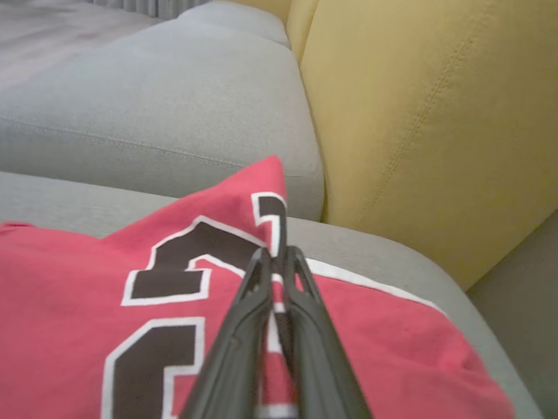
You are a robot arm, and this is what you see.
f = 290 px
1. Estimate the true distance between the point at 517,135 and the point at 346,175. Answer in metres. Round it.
Just about 0.22 m.
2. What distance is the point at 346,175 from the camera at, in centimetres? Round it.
I'd say 47 cm.
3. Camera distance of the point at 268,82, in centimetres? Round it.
72 cm, roughly.
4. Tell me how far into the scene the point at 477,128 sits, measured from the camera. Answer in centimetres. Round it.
About 34 cm.
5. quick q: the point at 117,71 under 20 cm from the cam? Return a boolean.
False
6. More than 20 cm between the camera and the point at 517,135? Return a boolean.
True
